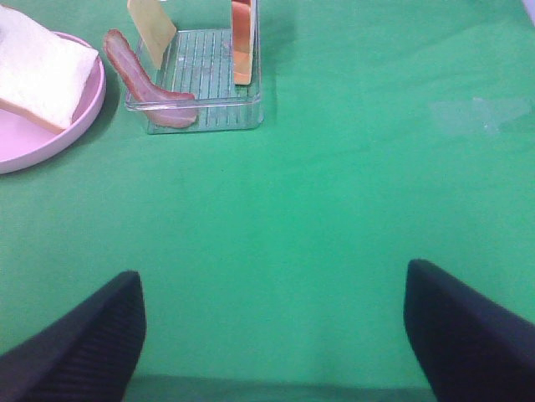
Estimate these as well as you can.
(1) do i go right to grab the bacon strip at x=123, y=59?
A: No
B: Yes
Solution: A
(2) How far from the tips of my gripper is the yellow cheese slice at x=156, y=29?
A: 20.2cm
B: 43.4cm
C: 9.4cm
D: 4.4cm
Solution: B
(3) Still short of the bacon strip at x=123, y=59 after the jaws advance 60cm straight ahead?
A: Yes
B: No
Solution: B
